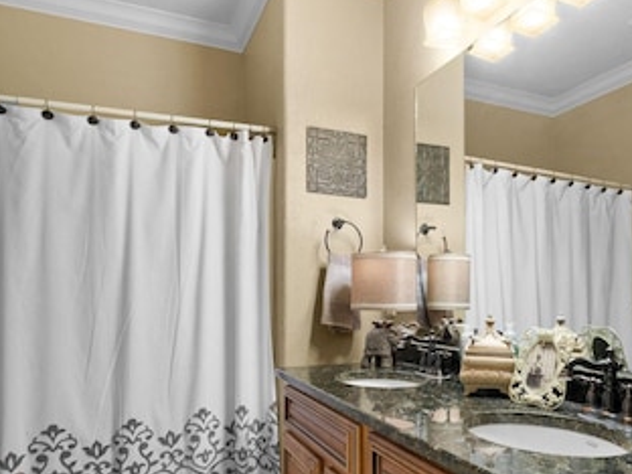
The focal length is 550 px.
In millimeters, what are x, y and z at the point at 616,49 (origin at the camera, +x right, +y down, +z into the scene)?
(799, -490, 1432)

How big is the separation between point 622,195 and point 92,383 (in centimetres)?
203

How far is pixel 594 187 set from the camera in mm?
1495

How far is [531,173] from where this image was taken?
1.74 meters

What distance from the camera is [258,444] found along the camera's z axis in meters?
2.36

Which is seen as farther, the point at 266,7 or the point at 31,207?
the point at 266,7

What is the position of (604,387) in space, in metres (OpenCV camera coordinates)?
(0.72, 0.38, 1.27)

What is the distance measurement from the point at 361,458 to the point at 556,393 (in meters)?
0.53

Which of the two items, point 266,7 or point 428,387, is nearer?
point 428,387

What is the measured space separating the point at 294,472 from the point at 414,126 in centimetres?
142

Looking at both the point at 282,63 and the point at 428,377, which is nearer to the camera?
the point at 428,377

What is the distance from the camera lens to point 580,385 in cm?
136

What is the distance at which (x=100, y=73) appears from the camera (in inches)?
119

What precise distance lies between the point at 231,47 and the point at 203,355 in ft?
5.81

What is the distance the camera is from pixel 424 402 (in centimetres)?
144

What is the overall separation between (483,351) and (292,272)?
1.06 metres

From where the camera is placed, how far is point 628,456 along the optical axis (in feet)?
3.06

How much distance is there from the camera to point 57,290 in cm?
228

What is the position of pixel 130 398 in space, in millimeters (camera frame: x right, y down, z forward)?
(-735, 662, 2284)

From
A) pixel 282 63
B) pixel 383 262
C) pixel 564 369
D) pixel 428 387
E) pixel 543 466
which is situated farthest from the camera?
pixel 282 63

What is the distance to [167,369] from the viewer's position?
2348 millimetres

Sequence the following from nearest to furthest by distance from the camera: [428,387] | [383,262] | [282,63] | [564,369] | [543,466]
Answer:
[543,466] → [564,369] → [428,387] → [383,262] → [282,63]

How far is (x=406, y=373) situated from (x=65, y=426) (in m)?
1.34
